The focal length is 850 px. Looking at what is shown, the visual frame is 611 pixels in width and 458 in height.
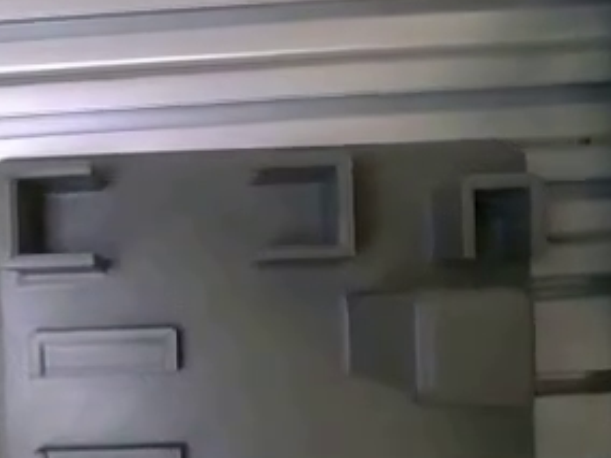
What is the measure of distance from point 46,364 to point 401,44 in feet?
0.639

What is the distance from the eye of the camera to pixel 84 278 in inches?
13.13

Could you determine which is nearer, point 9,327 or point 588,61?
point 9,327

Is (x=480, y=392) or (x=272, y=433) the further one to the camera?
(x=272, y=433)

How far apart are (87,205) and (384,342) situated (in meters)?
0.142

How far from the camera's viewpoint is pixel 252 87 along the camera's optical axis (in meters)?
0.358

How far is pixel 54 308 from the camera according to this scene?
0.330 m

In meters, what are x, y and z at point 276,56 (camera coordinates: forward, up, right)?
(0.361, 0.070, -0.013)

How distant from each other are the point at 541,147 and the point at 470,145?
0.099ft

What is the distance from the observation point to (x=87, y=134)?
1.140 feet

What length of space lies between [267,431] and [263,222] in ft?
0.275

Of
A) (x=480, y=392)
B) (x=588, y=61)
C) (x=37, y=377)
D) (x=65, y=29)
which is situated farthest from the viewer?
(x=588, y=61)

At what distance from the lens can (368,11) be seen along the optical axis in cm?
36.7

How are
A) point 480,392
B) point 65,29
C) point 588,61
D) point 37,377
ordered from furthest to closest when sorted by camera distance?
1. point 588,61
2. point 65,29
3. point 37,377
4. point 480,392

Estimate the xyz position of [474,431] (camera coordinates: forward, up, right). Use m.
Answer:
(0.351, -0.082, 0.068)

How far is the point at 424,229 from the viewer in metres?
0.354

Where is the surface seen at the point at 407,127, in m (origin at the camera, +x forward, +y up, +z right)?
(0.364, 0.040, 0.040)

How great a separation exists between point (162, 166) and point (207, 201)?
0.023 metres

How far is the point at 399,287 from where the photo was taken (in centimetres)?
35.1

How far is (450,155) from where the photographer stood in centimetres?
36.1

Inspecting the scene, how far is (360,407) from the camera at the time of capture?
13.51 inches

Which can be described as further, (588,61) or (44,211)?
(588,61)

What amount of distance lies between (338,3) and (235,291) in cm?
12.6
